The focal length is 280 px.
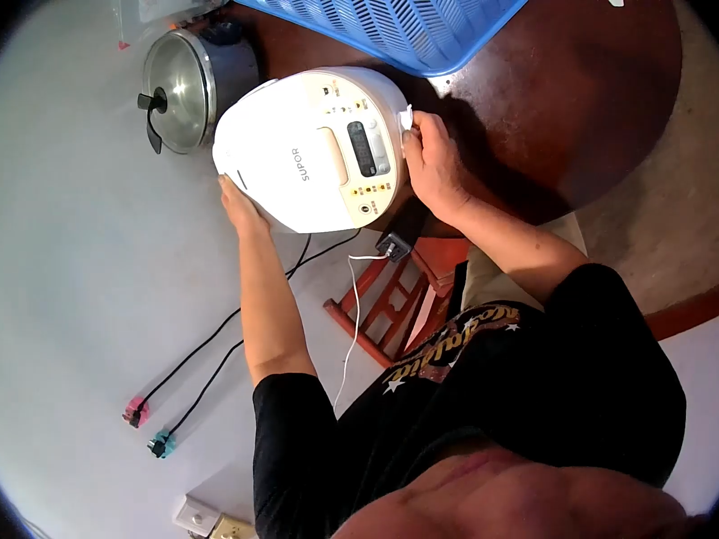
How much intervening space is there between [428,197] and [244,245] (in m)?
0.27

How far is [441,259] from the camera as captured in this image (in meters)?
1.00

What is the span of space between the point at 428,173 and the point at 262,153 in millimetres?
226

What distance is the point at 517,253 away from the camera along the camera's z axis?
28.5 cm

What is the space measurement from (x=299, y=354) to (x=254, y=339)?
0.07m

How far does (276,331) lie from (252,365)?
60 millimetres

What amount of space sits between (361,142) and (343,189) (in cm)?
6.9

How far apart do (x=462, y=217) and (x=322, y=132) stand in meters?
0.19

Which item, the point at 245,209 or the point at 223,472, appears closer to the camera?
the point at 245,209

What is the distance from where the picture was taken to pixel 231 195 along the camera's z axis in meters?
0.40

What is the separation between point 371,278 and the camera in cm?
79.3

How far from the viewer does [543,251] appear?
0.27 meters

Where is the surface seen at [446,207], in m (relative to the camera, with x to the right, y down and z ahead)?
(0.101, -0.072, 0.305)

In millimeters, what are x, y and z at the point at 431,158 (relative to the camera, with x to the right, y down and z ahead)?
(80, -124, 283)

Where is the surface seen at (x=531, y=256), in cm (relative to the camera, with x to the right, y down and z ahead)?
(19.9, -1.6, 27.6)

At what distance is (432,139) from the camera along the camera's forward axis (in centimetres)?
28.1

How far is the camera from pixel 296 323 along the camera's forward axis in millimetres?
389

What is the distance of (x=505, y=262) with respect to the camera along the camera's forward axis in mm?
307

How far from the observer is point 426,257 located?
1000 millimetres
